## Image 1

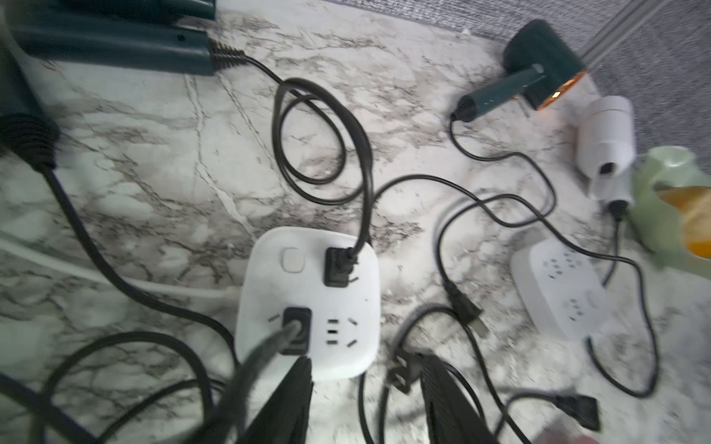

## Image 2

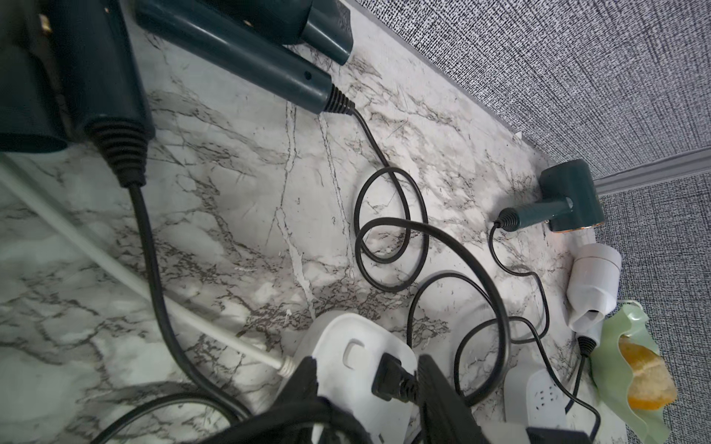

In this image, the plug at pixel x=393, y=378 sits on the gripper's right.
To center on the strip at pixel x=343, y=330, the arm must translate left.
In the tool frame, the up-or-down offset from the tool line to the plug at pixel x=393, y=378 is 4.8 centimetres down.
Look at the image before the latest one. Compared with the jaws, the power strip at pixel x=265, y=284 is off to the left.
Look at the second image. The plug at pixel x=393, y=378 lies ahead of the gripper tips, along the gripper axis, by 2.7 centimetres.
